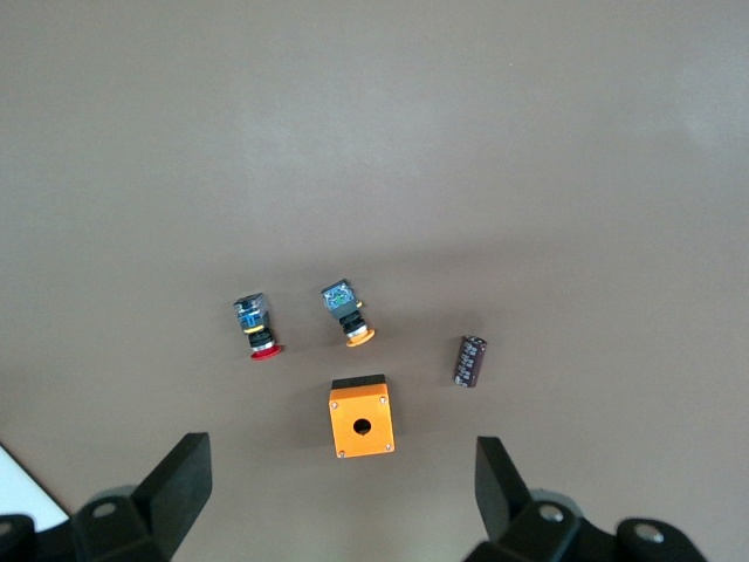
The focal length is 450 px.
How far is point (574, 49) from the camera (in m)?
0.53
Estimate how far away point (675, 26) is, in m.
0.53
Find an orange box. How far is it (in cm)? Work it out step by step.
Pixel: (359, 398)
Edge pixels: (355, 377), (365, 455)
Apparent size = sqrt((365 - 355)^2 + (455 - 377)^2) = 79 px
Physical size ≈ 9.7 cm
Depth = focal length * physical size / apparent size = 450 * 9.7 / 79 = 55.3 cm
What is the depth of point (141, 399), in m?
0.59
